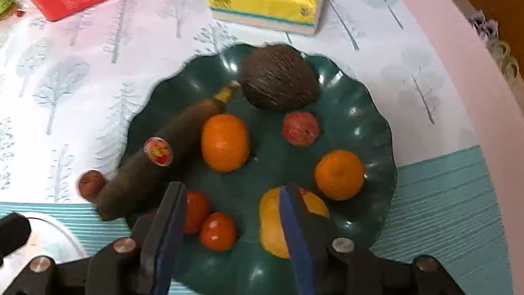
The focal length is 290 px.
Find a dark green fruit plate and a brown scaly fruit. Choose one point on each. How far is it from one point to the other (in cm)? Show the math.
Dark green fruit plate: at (243, 274), depth ≈ 19.4 cm
Brown scaly fruit: at (277, 80), depth ≈ 23.5 cm
Difference in the image plane ≈ 15.1 cm
Depth difference = 23.5 - 19.4 = 4.1 cm
Distance = √(difference in the image plane² + depth difference²) = √(15.1² + 4.1²) = 15.6 cm
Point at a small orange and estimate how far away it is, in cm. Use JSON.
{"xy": [340, 174], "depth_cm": 20.4}
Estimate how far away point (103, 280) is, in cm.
6.1
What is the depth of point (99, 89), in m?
0.328
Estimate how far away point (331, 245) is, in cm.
7.7
